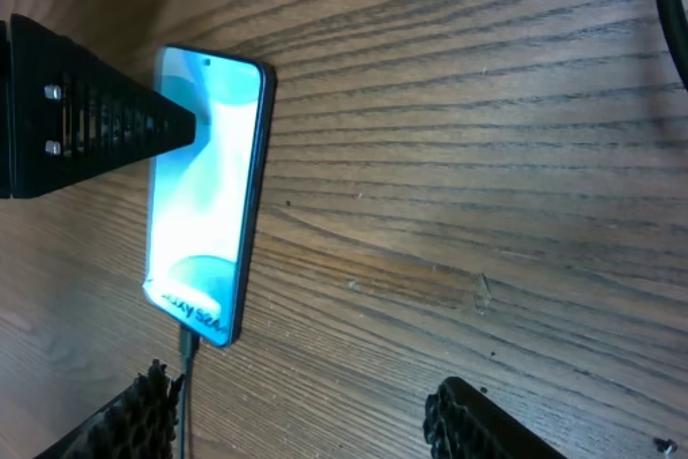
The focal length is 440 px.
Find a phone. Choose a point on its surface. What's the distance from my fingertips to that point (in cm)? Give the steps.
Where the fingertips would meet: pixel (313, 397), depth ≈ 9.5 cm
Phone: pixel (205, 176), depth ≈ 23.5 cm
Forward = object depth - fingertip depth = 23.5 - 9.5 = 14.0 cm
Right of the fingertips ≈ -5.8 cm
Down from the fingertips ≈ -6.7 cm
Straight-line distance = √(forward² + right² + down²) = √(14.0² + (-5.8)² + (-6.7)²) = 16.6 cm
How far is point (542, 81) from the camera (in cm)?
14.7
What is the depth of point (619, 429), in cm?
15.6
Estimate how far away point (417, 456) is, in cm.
20.5
